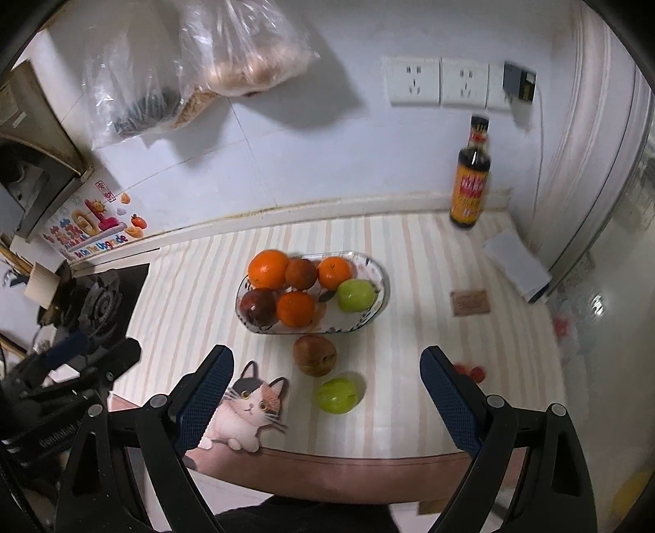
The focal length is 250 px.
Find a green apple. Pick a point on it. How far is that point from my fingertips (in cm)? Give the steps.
Where the fingertips would meet: at (327, 348), depth ≈ 12.9 cm
Green apple: at (355, 294), depth ≈ 38.7 cm
Ahead = object depth - fingertip depth = 38.7 - 12.9 = 25.8 cm
Right of the fingertips ≈ 4.6 cm
Down from the fingertips ≈ -1.1 cm
Total distance = √(ahead² + right² + down²) = √(25.8² + 4.6² + (-1.1)²) = 26.2 cm
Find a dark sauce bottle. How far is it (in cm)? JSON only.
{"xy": [474, 163], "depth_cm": 34.8}
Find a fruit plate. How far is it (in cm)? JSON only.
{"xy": [330, 319], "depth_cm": 42.7}
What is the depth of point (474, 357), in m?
0.34
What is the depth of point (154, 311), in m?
0.54
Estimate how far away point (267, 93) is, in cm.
32.7
